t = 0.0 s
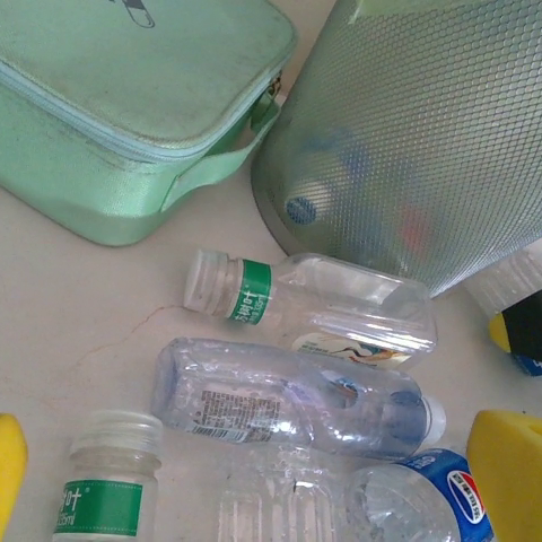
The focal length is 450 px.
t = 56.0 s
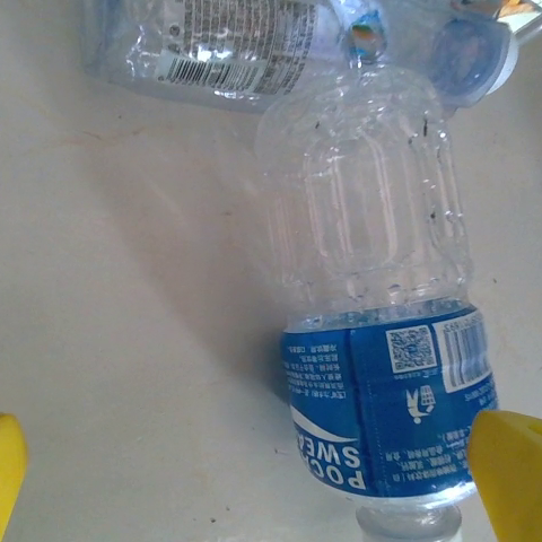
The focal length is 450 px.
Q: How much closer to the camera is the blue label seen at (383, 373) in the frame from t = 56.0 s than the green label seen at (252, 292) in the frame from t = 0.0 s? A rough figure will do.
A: 15 cm
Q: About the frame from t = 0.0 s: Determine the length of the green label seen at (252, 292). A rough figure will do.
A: 4 cm
